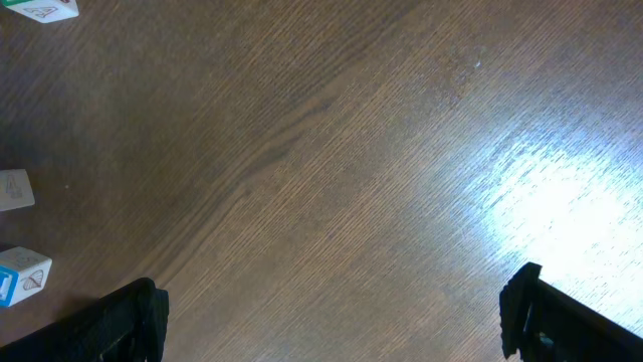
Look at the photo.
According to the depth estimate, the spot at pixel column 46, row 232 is 10.6 inches from the camera.
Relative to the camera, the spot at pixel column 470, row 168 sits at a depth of 10.3 inches.
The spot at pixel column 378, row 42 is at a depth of 9.9 inches.
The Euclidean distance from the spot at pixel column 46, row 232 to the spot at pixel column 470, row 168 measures 13.9 inches.
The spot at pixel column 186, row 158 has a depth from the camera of 10.3 inches.
